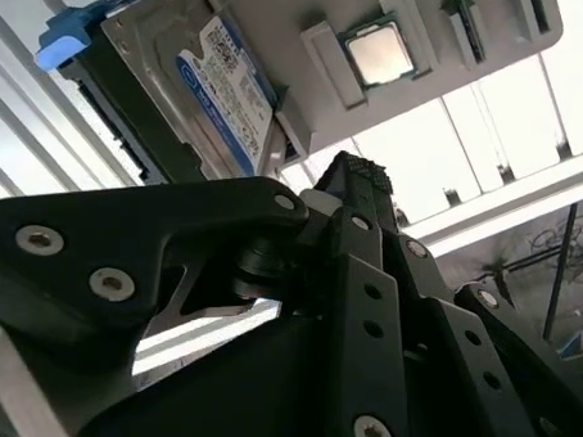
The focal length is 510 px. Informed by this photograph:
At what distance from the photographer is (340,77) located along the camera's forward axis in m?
0.303

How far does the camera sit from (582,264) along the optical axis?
1.356 m

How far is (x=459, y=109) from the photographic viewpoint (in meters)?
0.324

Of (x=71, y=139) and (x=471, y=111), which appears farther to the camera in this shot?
(x=71, y=139)

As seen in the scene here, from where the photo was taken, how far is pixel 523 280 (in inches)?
55.38

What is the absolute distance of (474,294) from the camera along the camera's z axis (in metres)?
0.114

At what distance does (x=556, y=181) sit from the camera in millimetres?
344

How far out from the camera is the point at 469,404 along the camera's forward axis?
76 mm

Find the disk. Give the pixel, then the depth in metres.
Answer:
(203,82), 0.215 metres

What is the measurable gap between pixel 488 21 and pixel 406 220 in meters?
0.148

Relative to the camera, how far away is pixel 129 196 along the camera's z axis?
9.2 centimetres

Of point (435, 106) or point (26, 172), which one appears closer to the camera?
point (435, 106)

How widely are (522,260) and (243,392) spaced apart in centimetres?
142.4

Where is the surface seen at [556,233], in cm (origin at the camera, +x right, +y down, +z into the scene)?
(70.7, 4.0, 131.4)

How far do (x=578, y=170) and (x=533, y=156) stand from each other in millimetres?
34

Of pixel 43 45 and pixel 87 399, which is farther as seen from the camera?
pixel 43 45

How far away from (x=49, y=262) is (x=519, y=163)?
331 millimetres

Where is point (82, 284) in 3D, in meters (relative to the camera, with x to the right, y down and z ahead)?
(-0.029, 0.009, 0.072)
